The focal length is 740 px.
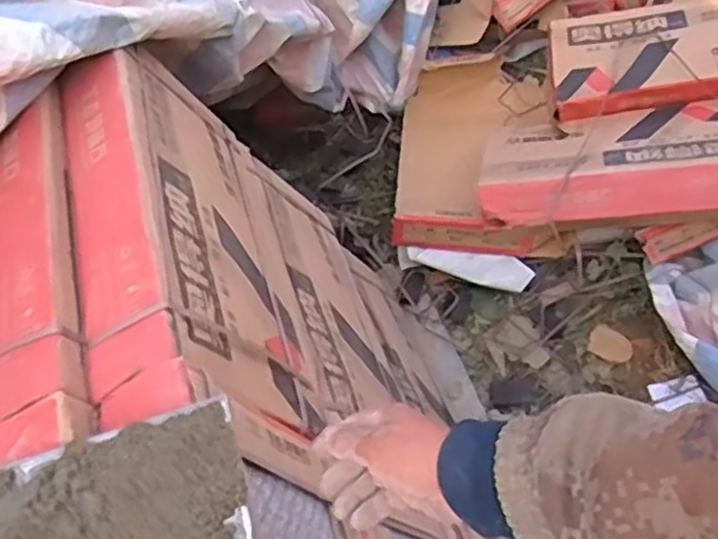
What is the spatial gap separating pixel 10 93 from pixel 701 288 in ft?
4.401

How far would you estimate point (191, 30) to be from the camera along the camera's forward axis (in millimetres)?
1112

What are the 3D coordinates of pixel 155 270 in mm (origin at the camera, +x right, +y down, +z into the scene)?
(-206, -1, 777)

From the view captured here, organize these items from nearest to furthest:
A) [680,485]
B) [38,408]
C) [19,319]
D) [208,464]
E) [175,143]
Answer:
[680,485] < [208,464] < [38,408] < [19,319] < [175,143]

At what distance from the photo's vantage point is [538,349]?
159.4 centimetres

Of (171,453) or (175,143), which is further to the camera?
(175,143)

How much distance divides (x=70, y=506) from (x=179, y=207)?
1.308 ft

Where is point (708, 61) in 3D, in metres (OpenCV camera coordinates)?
(0.808, -0.479, 1.620)

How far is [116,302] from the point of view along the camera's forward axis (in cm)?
77.5

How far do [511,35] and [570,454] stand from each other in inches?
67.41

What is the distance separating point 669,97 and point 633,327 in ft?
1.766

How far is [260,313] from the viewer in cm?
94.3

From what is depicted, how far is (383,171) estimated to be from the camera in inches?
75.93

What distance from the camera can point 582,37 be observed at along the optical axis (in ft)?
5.874

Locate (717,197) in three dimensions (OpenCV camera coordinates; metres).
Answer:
(0.731, -0.146, 1.452)

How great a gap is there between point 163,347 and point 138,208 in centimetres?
18.7

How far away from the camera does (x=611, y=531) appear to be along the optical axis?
1.366 feet

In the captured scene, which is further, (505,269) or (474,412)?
(505,269)

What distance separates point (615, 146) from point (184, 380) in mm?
1193

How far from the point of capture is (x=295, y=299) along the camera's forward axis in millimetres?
1107

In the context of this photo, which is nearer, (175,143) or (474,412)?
(175,143)

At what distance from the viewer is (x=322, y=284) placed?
4.054ft

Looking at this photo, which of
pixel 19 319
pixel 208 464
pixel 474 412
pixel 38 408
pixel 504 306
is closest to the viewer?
pixel 208 464
